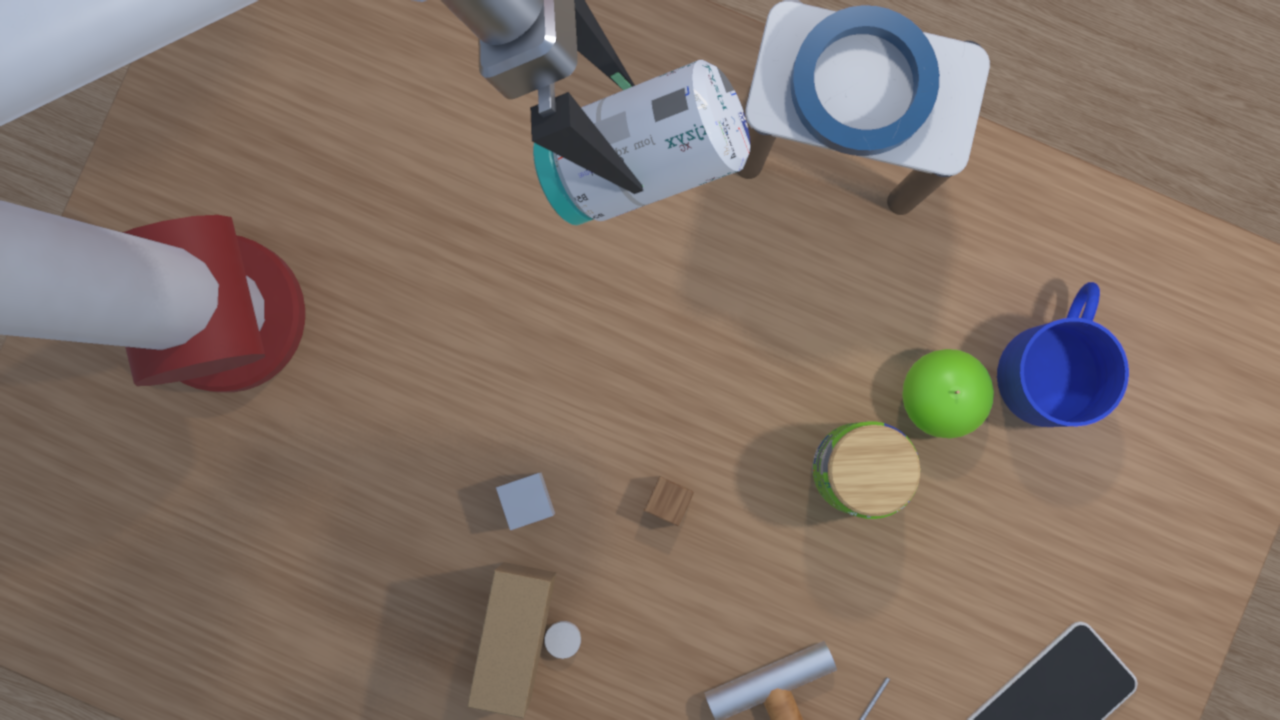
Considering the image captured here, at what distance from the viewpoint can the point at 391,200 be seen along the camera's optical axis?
1.402 m

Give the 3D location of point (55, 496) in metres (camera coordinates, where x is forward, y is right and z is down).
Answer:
(1.389, -0.499, 0.117)

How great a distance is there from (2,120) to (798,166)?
0.803 meters

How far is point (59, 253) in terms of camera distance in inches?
37.61

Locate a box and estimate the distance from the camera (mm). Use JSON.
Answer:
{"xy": [511, 639], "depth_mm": 1292}

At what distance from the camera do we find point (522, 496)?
135.2 centimetres

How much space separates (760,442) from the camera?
1392mm

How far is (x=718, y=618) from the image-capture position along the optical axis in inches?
54.50

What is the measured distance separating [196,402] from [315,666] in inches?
9.74

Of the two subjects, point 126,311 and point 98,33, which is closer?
point 98,33

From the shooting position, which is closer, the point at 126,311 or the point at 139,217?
the point at 126,311

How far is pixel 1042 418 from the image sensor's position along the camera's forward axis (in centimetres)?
132.1

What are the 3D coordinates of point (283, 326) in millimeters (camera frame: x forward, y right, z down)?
(1362, -298, -28)

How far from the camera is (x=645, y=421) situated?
1393 millimetres

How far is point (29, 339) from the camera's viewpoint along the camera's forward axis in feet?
4.580

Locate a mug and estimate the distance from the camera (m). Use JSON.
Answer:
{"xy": [1064, 368], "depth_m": 1.391}

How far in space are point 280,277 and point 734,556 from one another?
1.476 feet

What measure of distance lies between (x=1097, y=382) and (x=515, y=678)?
55.0 centimetres
